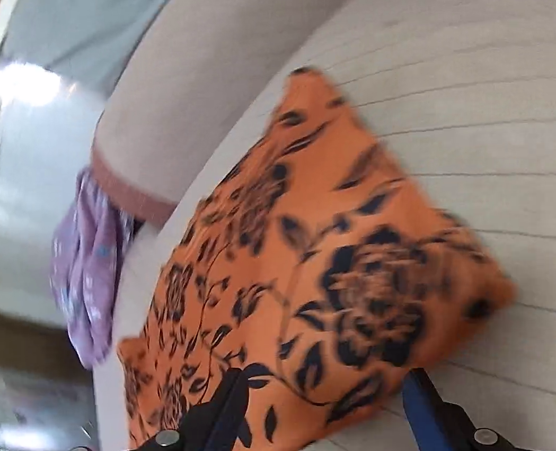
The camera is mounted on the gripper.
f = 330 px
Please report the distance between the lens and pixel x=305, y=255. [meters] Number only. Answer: 0.185
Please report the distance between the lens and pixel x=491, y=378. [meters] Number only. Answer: 0.110
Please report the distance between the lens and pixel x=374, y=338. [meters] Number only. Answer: 0.145
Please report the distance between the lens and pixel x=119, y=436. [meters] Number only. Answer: 0.489
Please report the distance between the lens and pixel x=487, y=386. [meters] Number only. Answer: 0.109
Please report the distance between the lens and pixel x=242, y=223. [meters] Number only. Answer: 0.269
